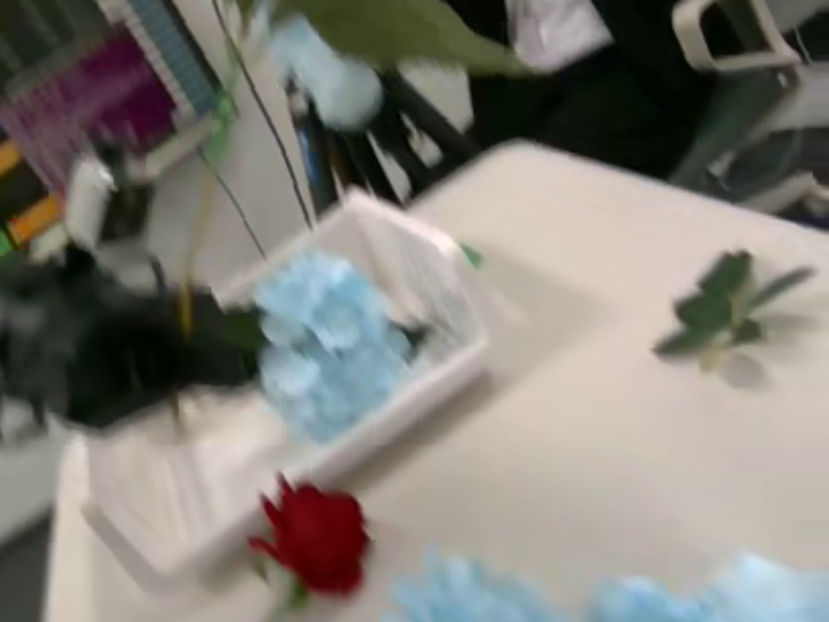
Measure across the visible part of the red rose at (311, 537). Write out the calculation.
True size ≈ 7.0 cm
Opposite edges: (270, 526), (364, 552)
Apparent size = √((364 − 270)² + (552 − 526)²) = 98 px
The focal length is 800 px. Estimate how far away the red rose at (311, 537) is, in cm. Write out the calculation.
Depth = focal length × true size / apparent size = 800 × 7.0 / 98 = 57.1 cm
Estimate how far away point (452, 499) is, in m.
0.588
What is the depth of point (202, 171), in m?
2.292
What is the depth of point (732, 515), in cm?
45.2
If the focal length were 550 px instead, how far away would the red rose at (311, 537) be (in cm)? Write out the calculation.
Depth = focal length × true size / apparent size = 550 × 7.0 / 98 = 39.3 cm
